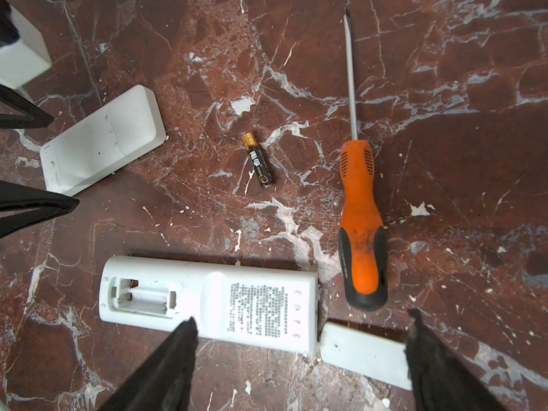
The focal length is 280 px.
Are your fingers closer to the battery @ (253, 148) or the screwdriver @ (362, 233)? the screwdriver
